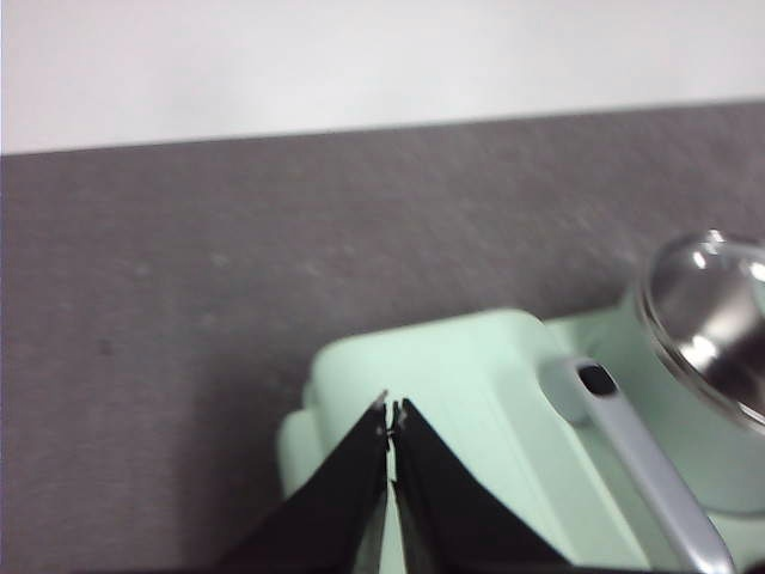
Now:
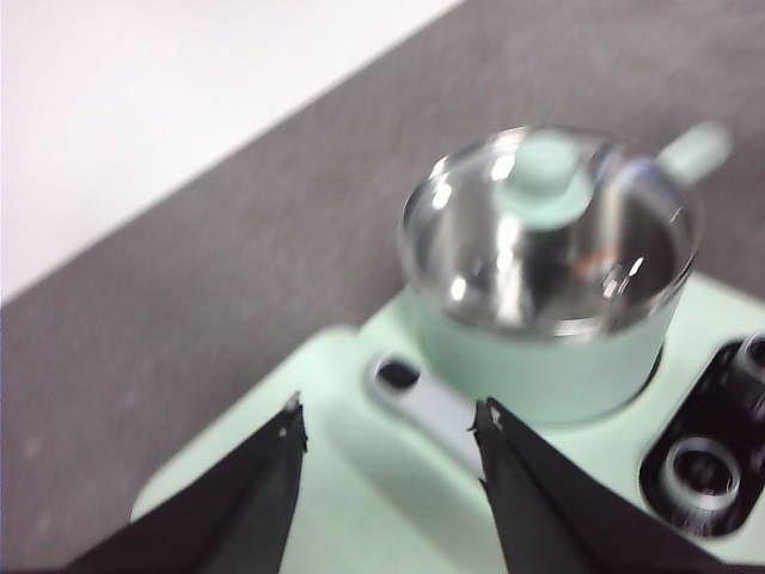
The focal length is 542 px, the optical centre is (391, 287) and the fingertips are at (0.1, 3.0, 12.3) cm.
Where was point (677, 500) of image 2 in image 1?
out of view
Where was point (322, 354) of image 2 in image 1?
[507, 326]
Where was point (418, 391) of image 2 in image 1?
[613, 404]
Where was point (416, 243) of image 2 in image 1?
[650, 284]
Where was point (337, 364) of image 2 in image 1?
[522, 340]
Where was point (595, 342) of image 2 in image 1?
out of view
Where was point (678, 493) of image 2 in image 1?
out of view
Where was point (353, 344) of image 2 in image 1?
[542, 333]
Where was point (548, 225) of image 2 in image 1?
out of view
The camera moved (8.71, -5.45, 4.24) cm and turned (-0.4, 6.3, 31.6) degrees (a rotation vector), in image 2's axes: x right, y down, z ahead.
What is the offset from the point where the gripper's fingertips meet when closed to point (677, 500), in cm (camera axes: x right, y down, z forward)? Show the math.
In image 1: out of view, so can't triangulate
Estimated depth ≈ 27.0 cm
Right of the camera ≈ 14.1 cm
Down from the camera ≈ 10.5 cm
From the fingertips = (right, down, depth) − fingertips = (14.1, 10.5, 27.0) − (0.1, 3.0, 12.3) = (14.0, 7.5, 14.7) cm
If I closed now, would that point be between the fingertips? no
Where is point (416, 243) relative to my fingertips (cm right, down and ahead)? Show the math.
In image 1: (650, 284)
Lens distortion: small
Without the rotation = (650, 284) rotated by (0.4, -6.3, -31.6) degrees = (544, 166)
Parallax in x = 544 − 416 = 128 px
Pixels from centre = 544 − 391 = 153 px
Depth = (focal length × move right − pixels from centre × move ahead) / parallax = (542 × 8.71 − 153 × 4.24) / 128 = (4720.82 − 648.72) / 128 = 4072.1 / 128 = 31.8 cm
Right of the camera = (x − centre x) × depth / focal length = (416 − 391) × 31.8 / 542 = 1.5 cm
Down from the camera = (y − centre y) × depth / focal length = (243 − 287) × 31.8 / 542 = -2.6 cm
From the fingertips = (right, down, depth) − fingertips = (1.5, -2.6, 31.8) − (0.1, 3.0, 12.3) = (1.4, -5.6, 19.5) cm
If I closed now, would that point be between the fingertips? no
